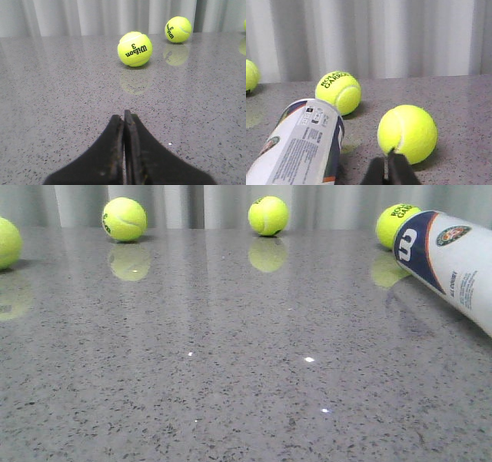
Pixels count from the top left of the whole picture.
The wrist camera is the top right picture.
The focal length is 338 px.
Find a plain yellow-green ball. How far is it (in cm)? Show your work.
Pixel: (407, 134)
Edge pixels: (380, 121), (436, 144)
Span in the image = sqrt((436 - 380)**2 + (144 - 121)**2) = 61 px
True span ~ 6.7 cm
Distance from the camera = focal length * true span / span in the image = 338 * 6.7 / 61 = 37.1 cm
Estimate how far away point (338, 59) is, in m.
0.679
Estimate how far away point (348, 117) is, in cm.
51.3
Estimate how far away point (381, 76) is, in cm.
70.3
